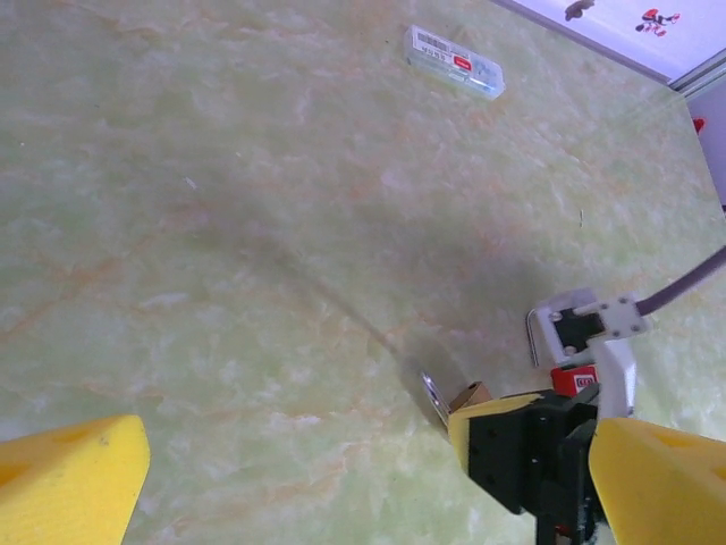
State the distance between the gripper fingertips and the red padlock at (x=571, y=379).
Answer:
I'd put it at 14.6 in.
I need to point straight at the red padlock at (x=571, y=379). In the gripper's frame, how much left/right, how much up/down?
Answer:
It's 7.3 in right and 8.3 in down in the gripper's frame.
